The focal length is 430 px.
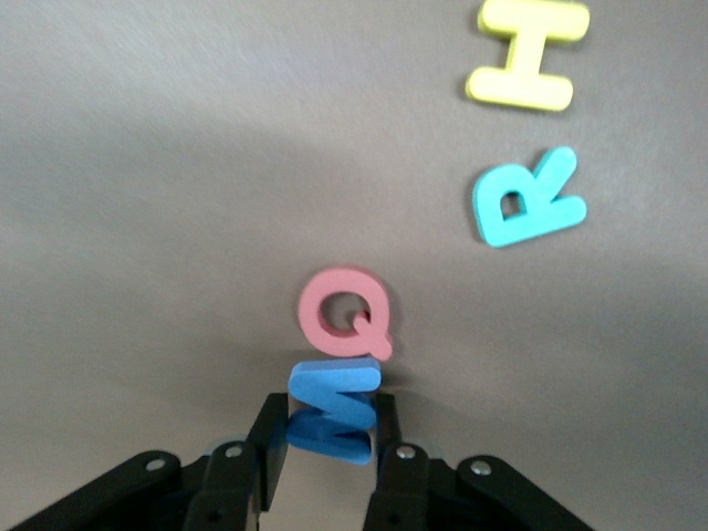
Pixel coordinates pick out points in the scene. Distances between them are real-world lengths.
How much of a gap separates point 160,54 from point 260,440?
128mm

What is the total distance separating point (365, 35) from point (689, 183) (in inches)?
4.65

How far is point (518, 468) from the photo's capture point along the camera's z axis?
16.9cm

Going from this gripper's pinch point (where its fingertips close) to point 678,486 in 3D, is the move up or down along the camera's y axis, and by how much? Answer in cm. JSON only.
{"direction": "down", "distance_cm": 2.3}

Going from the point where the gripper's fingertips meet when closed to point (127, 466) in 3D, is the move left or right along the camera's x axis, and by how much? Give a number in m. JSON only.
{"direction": "left", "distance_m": 0.048}

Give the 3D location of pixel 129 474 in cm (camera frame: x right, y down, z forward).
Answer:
(-5.6, 5.0, 10.5)

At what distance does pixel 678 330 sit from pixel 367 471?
0.128 metres

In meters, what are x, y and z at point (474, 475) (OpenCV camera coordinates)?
(0.029, 0.051, 0.107)

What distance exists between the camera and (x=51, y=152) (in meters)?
0.149

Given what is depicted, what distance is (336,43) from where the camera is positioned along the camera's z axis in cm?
13.7

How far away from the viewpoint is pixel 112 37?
140 mm

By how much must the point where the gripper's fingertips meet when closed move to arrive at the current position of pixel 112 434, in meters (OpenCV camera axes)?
(-0.090, 0.005, 0.009)

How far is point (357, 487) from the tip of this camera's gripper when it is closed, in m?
0.030

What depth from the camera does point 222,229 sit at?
0.501ft

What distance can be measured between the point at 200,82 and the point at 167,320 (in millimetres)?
86

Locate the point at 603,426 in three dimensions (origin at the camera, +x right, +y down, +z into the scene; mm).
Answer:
(94, 60, 163)

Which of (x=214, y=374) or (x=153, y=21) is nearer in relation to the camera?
(x=153, y=21)

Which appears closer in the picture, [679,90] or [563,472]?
[679,90]

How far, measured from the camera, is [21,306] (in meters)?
0.163

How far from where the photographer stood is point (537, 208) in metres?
0.139

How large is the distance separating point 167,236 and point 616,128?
158 mm

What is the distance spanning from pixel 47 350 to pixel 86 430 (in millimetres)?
37

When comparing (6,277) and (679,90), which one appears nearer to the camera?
(679,90)

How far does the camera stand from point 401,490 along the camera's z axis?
96mm

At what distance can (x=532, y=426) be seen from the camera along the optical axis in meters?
0.165
